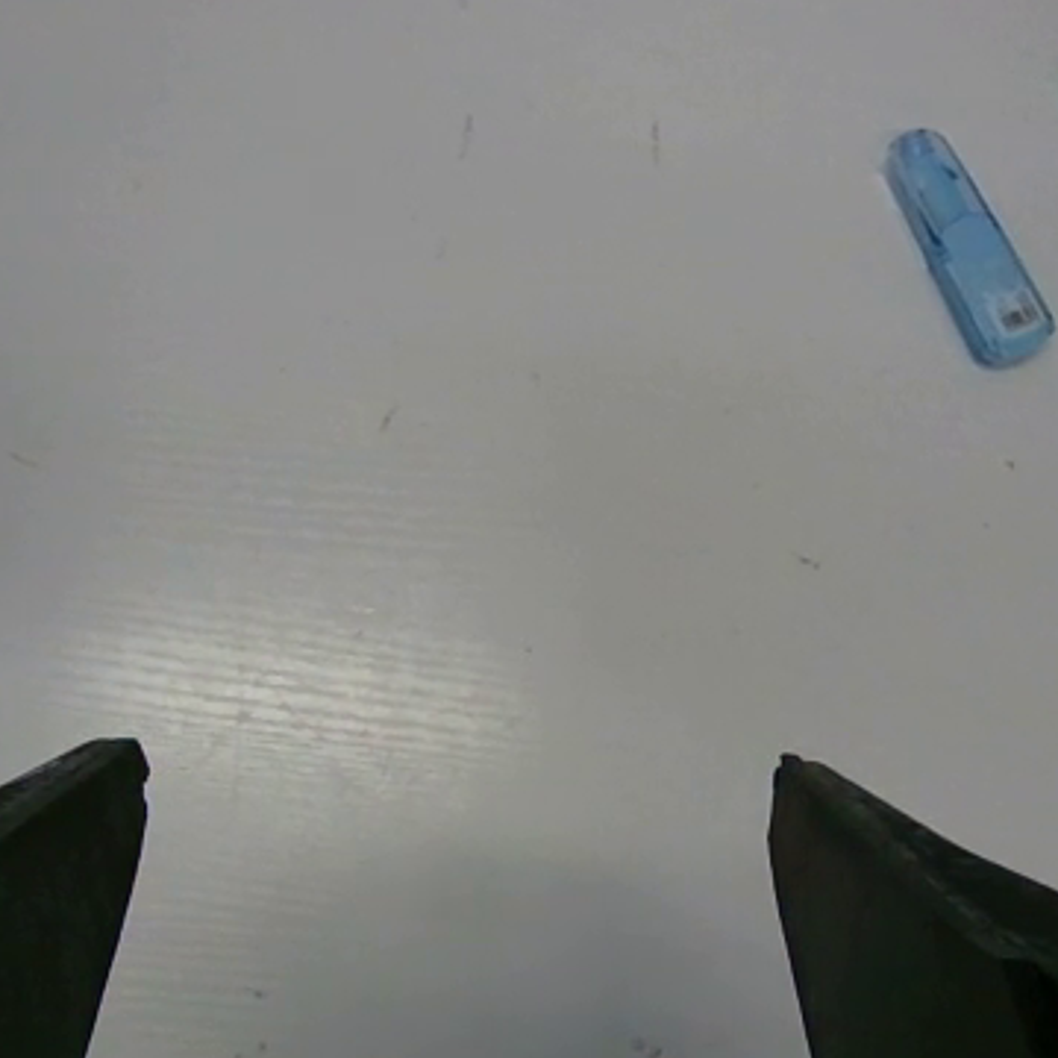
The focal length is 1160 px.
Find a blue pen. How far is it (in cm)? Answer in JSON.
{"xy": [1003, 315], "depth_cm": 37.2}
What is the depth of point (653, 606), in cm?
36.6
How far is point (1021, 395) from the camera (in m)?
0.38
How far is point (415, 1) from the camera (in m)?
0.39
